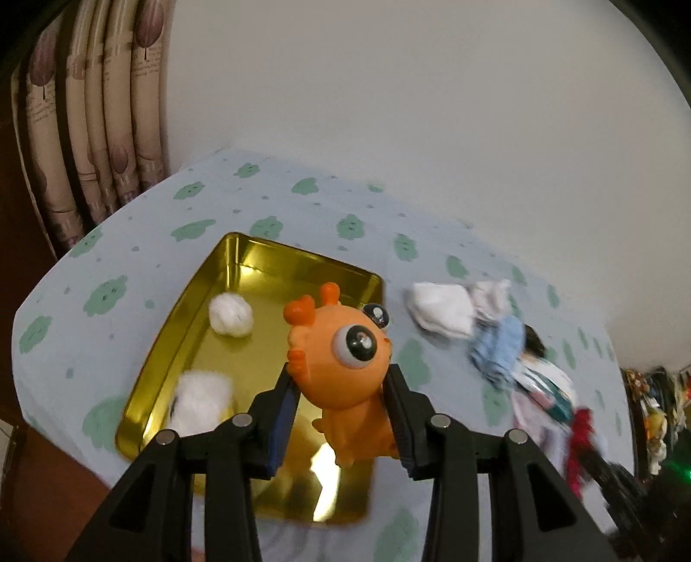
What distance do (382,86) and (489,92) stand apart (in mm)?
194

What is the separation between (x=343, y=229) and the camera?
399mm

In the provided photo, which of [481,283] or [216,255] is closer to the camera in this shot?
[216,255]

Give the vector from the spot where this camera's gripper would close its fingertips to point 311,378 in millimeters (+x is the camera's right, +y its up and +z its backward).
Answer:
(-11, 5, 36)

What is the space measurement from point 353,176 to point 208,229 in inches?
12.76

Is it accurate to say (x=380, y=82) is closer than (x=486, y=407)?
No

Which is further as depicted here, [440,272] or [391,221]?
[391,221]

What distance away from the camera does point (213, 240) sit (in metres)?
0.31

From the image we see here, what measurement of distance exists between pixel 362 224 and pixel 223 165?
0.31 m

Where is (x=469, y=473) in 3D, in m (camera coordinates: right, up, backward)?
(0.033, -0.045, -0.051)

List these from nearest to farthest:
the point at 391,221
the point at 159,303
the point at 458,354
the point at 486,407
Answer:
the point at 159,303, the point at 486,407, the point at 458,354, the point at 391,221

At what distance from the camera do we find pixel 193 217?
33.3 centimetres

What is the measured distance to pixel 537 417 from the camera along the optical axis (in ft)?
0.82

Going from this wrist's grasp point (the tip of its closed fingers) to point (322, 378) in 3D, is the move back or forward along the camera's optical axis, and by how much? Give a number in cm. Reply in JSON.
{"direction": "back", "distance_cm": 3.7}

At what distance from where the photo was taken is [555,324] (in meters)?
0.41

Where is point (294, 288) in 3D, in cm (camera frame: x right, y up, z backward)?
(-5.2, 1.0, -29.3)

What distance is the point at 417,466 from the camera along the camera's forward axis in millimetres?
61

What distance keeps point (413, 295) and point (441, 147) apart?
1.024ft

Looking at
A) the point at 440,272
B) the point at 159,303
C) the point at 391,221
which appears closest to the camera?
the point at 159,303

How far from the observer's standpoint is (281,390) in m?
0.09

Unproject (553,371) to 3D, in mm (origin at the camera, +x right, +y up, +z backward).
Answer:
(306, -106, -281)

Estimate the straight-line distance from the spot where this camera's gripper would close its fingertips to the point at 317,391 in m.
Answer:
0.04

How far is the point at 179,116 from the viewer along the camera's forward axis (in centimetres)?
47.6

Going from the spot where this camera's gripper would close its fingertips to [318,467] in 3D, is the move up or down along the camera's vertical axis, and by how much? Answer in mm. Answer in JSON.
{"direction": "down", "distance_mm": 103}

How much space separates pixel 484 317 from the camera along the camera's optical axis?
0.32m

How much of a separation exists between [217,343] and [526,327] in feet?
1.38

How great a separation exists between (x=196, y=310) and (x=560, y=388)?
456mm
